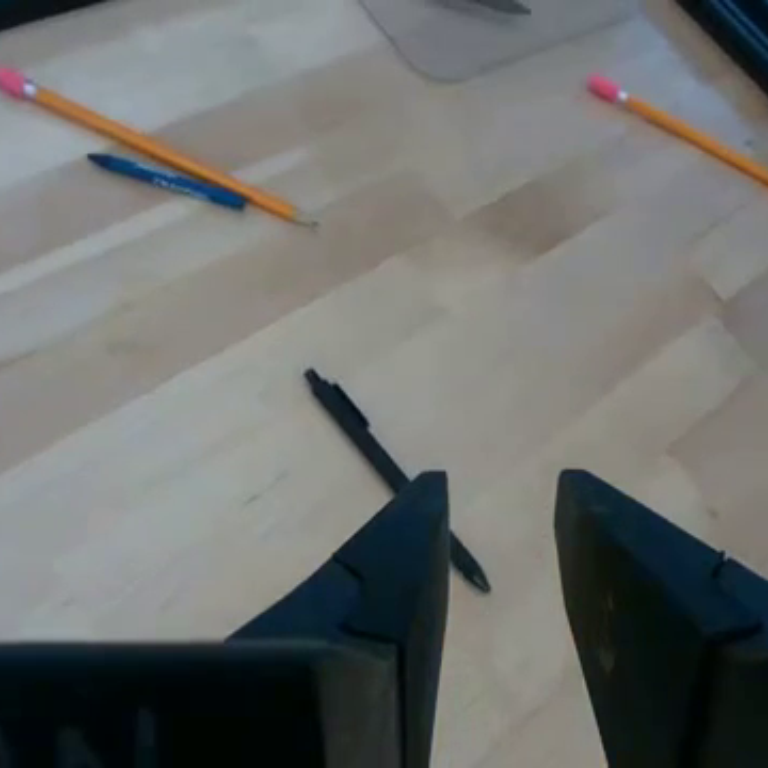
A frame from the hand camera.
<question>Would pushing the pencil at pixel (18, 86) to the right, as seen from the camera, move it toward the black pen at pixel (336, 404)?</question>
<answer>Yes</answer>
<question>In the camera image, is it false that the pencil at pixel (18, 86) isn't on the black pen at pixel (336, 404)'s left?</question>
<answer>Yes</answer>
